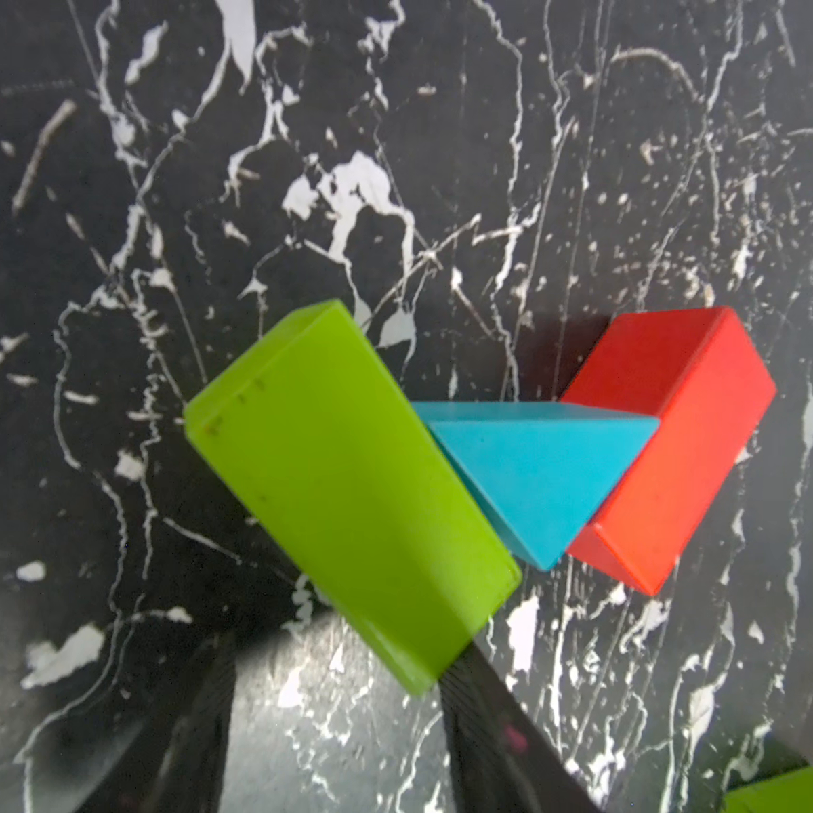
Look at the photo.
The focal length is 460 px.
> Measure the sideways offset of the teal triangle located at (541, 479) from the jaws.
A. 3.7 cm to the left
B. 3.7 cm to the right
B.
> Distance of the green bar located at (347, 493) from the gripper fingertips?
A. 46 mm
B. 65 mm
A.
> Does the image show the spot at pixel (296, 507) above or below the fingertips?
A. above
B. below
A.
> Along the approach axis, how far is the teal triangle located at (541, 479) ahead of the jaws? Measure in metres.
0.005 m.
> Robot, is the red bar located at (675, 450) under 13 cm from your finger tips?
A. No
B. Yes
B.
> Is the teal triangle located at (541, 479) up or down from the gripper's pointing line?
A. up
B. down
A.
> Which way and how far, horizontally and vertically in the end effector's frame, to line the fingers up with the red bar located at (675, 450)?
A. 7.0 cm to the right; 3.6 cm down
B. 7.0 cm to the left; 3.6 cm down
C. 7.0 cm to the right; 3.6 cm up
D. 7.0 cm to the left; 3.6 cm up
C.
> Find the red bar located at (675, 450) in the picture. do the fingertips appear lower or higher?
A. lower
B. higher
A.
